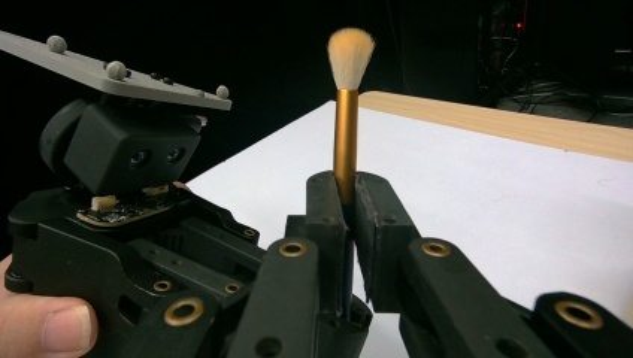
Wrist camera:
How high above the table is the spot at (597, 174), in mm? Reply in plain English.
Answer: It's 0 millimetres up.
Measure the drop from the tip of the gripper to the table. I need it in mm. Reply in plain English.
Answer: The tips are 164 millimetres up.
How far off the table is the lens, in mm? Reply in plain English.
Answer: The camera is at 234 millimetres.
